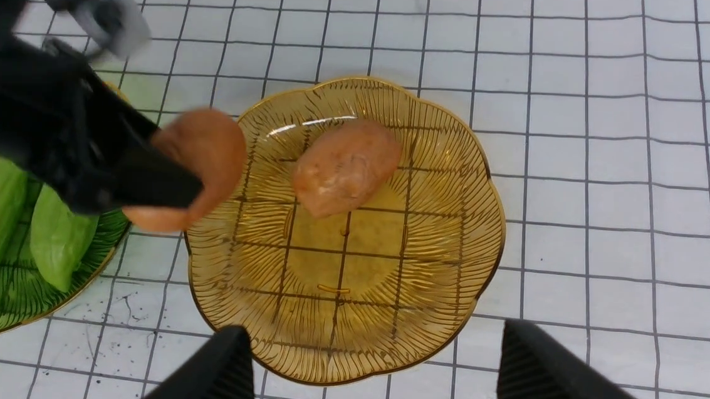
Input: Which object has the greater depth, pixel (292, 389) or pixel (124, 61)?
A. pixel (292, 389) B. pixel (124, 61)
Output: B. pixel (124, 61)
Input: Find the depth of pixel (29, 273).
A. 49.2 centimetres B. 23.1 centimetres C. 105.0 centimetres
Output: A. 49.2 centimetres
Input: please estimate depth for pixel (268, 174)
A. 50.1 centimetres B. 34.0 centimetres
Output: A. 50.1 centimetres
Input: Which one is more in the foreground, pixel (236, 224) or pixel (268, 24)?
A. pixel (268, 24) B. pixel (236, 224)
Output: B. pixel (236, 224)
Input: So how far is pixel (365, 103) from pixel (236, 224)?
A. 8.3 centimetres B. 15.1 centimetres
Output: B. 15.1 centimetres
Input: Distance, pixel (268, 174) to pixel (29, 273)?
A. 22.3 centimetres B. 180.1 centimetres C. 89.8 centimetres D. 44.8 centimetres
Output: A. 22.3 centimetres
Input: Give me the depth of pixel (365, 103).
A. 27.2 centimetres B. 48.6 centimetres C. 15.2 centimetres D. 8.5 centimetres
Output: B. 48.6 centimetres
